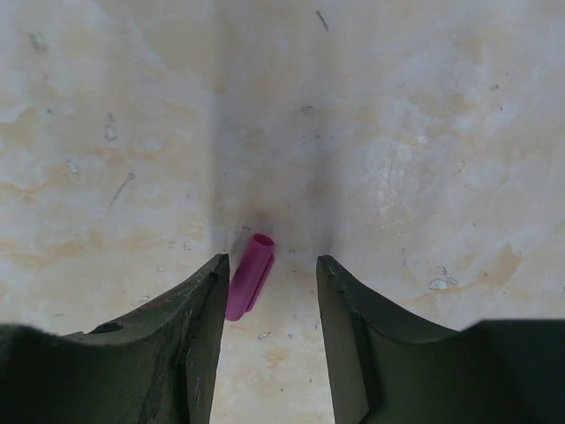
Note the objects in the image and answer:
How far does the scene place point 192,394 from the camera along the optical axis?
0.08 meters

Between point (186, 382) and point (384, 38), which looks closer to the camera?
point (186, 382)

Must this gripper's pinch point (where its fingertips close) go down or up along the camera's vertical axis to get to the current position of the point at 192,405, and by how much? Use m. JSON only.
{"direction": "down", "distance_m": 0.026}

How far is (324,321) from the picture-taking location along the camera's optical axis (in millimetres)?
123

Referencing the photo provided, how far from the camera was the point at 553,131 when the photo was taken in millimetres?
128

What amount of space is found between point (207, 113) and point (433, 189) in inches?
3.73

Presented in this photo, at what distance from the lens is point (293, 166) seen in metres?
0.14

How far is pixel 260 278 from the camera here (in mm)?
153

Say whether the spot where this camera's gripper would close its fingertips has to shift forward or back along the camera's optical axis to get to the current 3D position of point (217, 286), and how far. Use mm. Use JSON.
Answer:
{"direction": "back", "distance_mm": 31}

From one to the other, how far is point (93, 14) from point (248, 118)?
66mm

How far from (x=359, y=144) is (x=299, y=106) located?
27 millimetres

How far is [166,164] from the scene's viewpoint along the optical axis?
14.2 cm

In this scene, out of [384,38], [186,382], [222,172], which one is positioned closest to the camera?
[186,382]

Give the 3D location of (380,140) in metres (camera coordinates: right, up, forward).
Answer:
(0.038, 0.029, 0.133)

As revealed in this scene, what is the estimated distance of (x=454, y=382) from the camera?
0.04 m

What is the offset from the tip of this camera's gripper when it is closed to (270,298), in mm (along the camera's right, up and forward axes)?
(-2, -19, 13)

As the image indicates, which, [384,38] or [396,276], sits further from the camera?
[396,276]

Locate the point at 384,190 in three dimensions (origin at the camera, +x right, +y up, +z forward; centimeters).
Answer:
(4.1, 1.0, 14.0)

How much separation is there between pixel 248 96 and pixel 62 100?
7.4 centimetres

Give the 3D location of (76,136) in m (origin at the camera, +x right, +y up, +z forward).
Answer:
(-0.084, 0.032, 0.140)

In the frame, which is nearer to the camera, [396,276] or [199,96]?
[199,96]

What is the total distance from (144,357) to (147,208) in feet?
0.35

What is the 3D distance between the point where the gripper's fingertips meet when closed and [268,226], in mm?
15

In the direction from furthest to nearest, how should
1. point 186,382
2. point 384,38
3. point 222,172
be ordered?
point 222,172 → point 384,38 → point 186,382

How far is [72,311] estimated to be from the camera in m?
0.17

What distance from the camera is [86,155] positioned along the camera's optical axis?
0.14 m

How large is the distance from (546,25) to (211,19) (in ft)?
0.38
